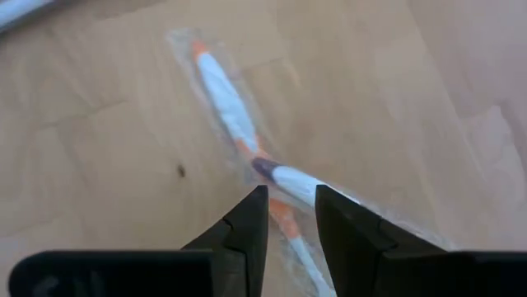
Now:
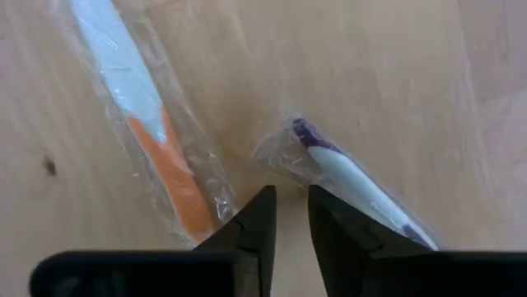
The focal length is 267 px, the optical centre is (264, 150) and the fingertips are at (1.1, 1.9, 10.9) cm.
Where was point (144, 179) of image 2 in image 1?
[243, 184]
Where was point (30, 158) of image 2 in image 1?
[169, 164]
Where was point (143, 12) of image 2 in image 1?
[240, 74]
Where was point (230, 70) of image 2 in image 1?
[292, 104]
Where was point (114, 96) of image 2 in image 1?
[226, 124]
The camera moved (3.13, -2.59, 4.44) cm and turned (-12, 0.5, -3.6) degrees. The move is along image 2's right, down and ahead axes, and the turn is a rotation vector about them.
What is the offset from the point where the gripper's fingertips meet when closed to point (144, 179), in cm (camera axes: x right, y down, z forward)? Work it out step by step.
Match in image 1: (243, 184)
Lens distortion: small
Without the rotation = (243, 184) rotated by (12, -0.5, 3.6) degrees = (240, 126)
Parallax in x = 240 - 144 = 96 px
Pixels from centre = 240 - 264 = -24 px
Depth = (focal length * move right - pixels from centre * move ahead) / parallax = (267 * 3.13 - (-24) * 4.44) / 96 = (835.71 - (-106.56)) / 96 = 942.27 / 96 = 9.8 cm
Right of the camera = (x - centre x) * depth / focal length = (144 - 264) * 9.8 / 267 = -4.4 cm
Down from the camera = (y - centre y) * depth / focal length = (179 - 150) * 9.8 / 267 = 1.1 cm
From the fingertips = (right, down, depth) - fingertips = (-4.4, 1.1, 9.8) - (1.1, 1.9, 10.9) = (-5.5, -0.8, -1.1) cm
Would closing now pinch that exact spot? no
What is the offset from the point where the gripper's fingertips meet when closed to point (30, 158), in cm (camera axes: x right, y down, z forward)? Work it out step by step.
Match in image 1: (169, 164)
Lens distortion: small
Without the rotation = (169, 164) rotated by (12, -0.5, 3.6) degrees = (166, 101)
Parallax in x = 166 - 30 = 136 px
Pixels from centre = 166 - 264 = -98 px
Depth = (focal length * move right - pixels from centre * move ahead) / parallax = (267 * 3.13 - (-98) * 4.44) / 136 = (835.71 - (-435.12)) / 136 = 1270.83 / 136 = 9.3 cm
Right of the camera = (x - centre x) * depth / focal length = (30 - 264) * 9.3 / 267 = -8.2 cm
Down from the camera = (y - centre y) * depth / focal length = (158 - 150) * 9.3 / 267 = 0.3 cm
From the fingertips = (right, down, depth) - fingertips = (-8.2, 0.3, 9.3) - (1.1, 1.9, 10.9) = (-9.3, -1.6, -1.6) cm
Would closing now pinch that exact spot? no
